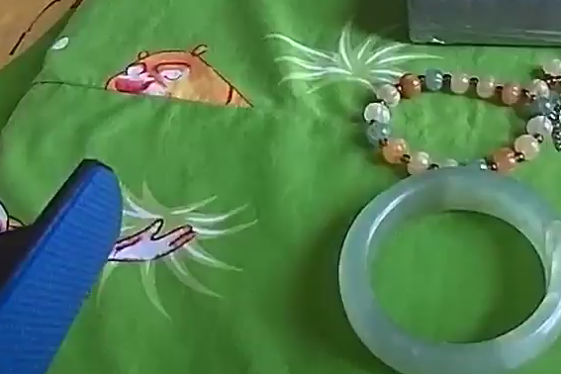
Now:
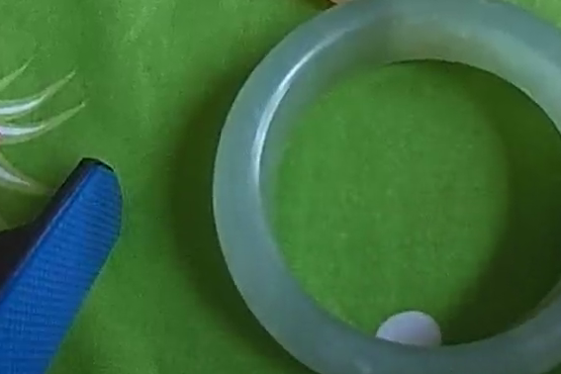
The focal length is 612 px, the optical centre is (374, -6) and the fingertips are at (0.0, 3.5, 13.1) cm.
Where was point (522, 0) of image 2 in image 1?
[524, 179]
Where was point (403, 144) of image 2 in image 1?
[446, 256]
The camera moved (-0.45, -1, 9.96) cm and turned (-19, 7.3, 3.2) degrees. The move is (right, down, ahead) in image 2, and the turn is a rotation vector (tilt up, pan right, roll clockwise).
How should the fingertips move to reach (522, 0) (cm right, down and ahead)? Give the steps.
In image 1: (524, 179)
Lens distortion: too large to triangulate
Depth by eye ~ 13.8 cm
Right of the camera = (x - centre x) * depth / focal length = (522 - 374) * 13.8 / 612 = 3.3 cm
Down from the camera = (y - centre y) * depth / focal length = (0 - (-6)) * 13.8 / 612 = 0.1 cm
Offset = (right, down, depth) - fingertips = (3.3, 0.1, 13.8) - (0.0, 3.5, 13.1) = (3.3, -3.4, 0.7) cm
Is that point where the fingertips would close? no
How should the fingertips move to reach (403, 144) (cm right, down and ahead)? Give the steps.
In image 1: (446, 256)
Lens distortion: too large to triangulate
Depth by eye ~ 12.0 cm
Right of the camera = (x - centre x) * depth / focal length = (403 - 374) * 12.0 / 612 = 0.6 cm
Down from the camera = (y - centre y) * depth / focal length = (144 - (-6)) * 12.0 / 612 = 2.9 cm
Offset = (right, down, depth) - fingertips = (0.6, 2.9, 12.0) - (0.0, 3.5, 13.1) = (0.6, -0.6, -1.1) cm
Is that point where the fingertips would close? yes
